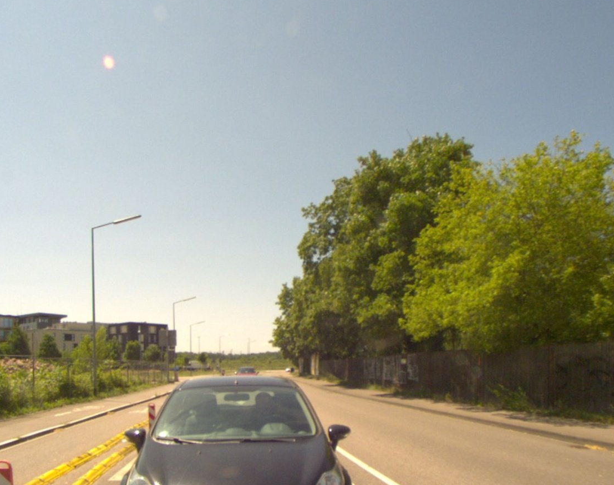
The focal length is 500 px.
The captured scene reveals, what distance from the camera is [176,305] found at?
51.8 metres

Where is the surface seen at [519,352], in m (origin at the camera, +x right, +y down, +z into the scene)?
(6.80, 3.64, 16.95)

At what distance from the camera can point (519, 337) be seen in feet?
53.7

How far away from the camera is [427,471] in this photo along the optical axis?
755 cm

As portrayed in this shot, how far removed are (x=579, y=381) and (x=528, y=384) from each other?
2.16 metres

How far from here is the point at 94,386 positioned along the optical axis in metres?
23.5

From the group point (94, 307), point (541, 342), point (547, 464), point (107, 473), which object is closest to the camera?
point (107, 473)

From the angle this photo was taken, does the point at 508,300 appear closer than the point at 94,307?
Yes

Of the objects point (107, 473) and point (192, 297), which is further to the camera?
point (192, 297)

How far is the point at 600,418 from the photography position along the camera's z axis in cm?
1333

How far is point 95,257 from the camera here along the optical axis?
23.9 m

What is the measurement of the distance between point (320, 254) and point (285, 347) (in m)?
33.8

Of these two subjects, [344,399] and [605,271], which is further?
[344,399]

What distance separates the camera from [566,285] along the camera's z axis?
16.2 meters

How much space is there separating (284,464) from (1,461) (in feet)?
25.0

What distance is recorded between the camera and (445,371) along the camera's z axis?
21.7m

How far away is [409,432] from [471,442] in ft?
6.61

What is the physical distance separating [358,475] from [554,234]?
10743mm

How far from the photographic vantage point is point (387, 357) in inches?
1121

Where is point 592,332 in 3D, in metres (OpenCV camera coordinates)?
(7.82, 2.63, 14.89)

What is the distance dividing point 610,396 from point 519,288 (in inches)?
162

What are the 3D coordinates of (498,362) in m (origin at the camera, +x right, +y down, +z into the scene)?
(6.59, 4.27, 18.08)

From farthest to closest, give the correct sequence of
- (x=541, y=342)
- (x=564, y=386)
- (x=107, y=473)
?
(x=541, y=342) > (x=564, y=386) > (x=107, y=473)
